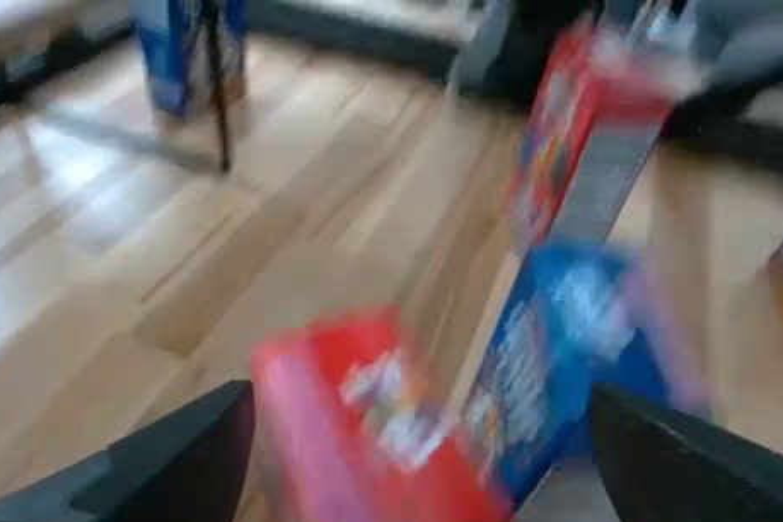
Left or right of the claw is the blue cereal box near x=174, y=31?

Should be left.

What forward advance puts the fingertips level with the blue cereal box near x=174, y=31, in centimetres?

The blue cereal box near x=174, y=31 is 34.2 centimetres ahead.

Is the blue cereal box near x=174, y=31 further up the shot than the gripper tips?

Yes.

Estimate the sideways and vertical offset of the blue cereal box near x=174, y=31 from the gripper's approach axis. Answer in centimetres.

Go 15.7 centimetres to the left and 11.0 centimetres up.

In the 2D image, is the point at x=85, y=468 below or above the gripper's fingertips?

In the 2D image, the point at x=85, y=468 is below the gripper's fingertips.

